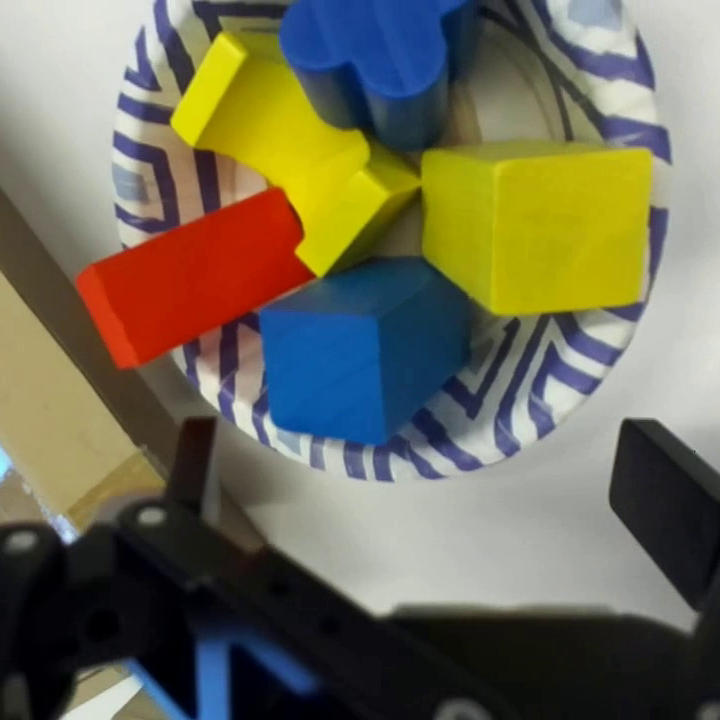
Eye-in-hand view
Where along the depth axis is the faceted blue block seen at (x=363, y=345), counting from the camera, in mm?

151

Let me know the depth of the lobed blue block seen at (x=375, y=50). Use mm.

146

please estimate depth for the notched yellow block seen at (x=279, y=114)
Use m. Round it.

0.19

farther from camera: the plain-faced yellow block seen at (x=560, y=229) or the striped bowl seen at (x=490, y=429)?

striped bowl

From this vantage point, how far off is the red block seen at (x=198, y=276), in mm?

189

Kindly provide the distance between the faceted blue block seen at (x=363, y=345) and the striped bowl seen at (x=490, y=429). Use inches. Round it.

2

